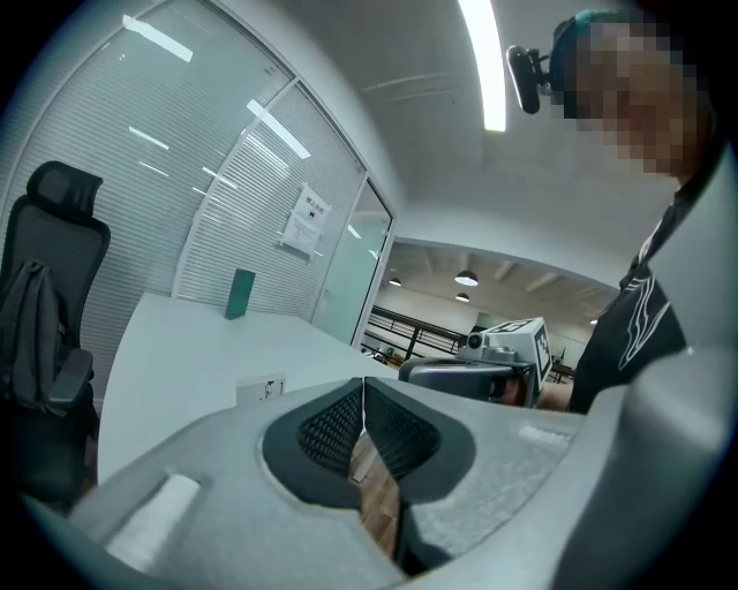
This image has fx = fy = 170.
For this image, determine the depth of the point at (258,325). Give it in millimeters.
about 814 mm
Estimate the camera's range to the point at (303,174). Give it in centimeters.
about 110.0 cm
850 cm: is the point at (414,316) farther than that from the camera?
nope
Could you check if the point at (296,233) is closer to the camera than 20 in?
nope
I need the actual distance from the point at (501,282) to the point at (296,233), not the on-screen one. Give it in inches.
about 240.6 in
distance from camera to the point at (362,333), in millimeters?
about 2373 mm
